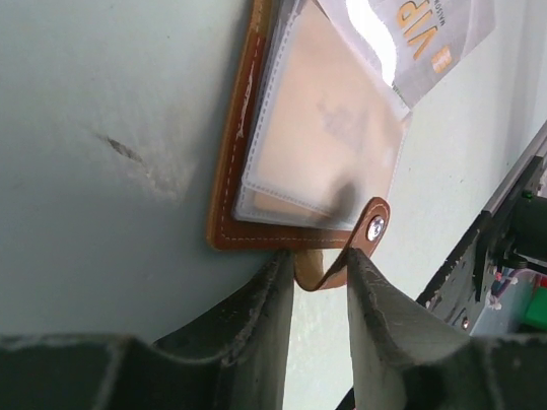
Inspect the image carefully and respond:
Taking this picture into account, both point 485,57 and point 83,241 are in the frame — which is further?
point 485,57

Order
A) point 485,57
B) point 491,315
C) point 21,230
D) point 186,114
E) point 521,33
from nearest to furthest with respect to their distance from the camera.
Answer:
point 21,230
point 186,114
point 485,57
point 521,33
point 491,315

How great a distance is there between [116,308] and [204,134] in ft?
0.156

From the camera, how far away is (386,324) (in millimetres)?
80

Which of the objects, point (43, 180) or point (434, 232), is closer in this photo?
point (43, 180)

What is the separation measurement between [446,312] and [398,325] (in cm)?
27.7

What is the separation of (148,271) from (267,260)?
0.143ft

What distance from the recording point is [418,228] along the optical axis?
0.249 metres

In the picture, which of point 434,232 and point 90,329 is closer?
point 90,329

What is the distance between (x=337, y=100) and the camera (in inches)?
5.39

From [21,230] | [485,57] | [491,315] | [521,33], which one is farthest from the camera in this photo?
[491,315]

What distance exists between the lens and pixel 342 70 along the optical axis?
0.135m

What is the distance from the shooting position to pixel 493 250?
372 millimetres

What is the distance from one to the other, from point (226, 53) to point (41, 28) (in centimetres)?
4.4

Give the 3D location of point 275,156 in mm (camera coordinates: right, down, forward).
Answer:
(1, -14, 124)

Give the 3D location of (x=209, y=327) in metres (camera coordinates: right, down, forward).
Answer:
(-0.012, 0.023, 0.083)

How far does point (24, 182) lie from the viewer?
0.087 meters

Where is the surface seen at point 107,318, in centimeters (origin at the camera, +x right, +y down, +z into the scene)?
(-3.9, 2.7, 10.7)

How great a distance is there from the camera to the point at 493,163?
0.345 metres

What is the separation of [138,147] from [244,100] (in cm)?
3.0

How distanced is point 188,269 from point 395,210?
128 millimetres

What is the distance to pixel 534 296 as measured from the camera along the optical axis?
30.49 inches

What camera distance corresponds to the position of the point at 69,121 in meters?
0.090
